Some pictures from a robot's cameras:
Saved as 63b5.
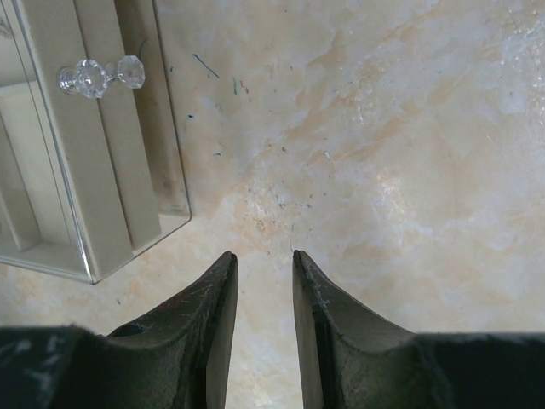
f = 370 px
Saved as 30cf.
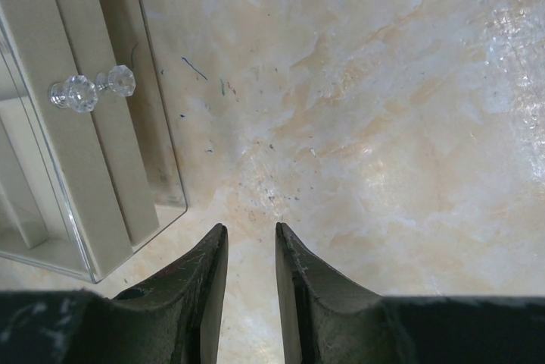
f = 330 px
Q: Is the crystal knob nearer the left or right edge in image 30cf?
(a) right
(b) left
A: b
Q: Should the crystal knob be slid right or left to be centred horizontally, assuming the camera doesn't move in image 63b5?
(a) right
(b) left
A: a
